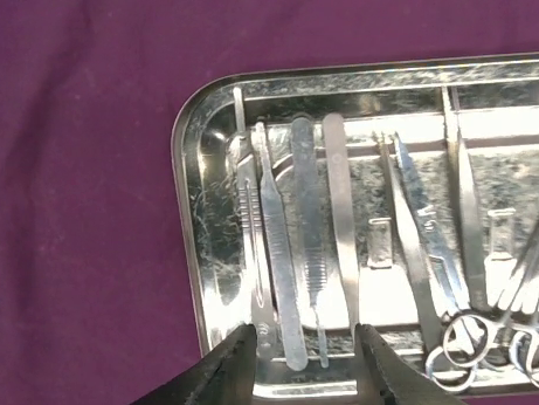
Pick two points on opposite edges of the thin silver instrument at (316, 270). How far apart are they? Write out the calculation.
Real size ≈ 12.5 cm
Opposite edges: (299, 117), (327, 365)
Size in pixels = sqrt((327 - 299)^2 + (365 - 117)^2) = 250 px
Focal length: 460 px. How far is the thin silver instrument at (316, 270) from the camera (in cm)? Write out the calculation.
Depth = focal length * real size / size in pixels = 460 * 12.5 / 250 = 23.0 cm
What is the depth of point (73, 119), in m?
0.21
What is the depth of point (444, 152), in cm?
21.5
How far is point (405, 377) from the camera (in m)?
0.10
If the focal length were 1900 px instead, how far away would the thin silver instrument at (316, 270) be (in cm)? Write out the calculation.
Depth = focal length * real size / size in pixels = 1900 * 12.5 / 250 = 95.0 cm
